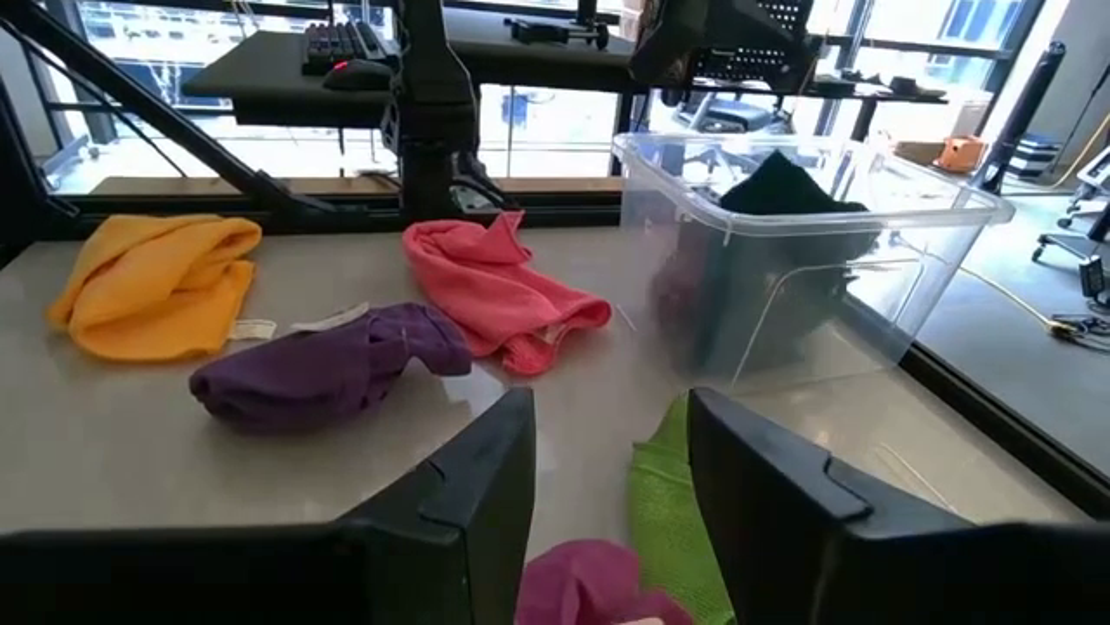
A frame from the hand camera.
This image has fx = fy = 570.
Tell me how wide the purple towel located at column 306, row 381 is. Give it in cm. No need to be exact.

5 centimetres

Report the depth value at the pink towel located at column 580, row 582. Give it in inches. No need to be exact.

9 inches

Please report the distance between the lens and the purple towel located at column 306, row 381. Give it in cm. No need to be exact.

31 centimetres

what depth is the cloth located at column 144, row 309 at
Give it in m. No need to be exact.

0.40 metres

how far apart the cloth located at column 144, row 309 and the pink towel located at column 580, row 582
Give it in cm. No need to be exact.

37 centimetres

